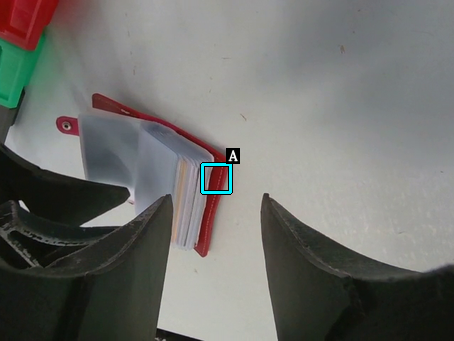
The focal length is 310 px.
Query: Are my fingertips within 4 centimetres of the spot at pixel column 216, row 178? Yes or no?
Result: No.
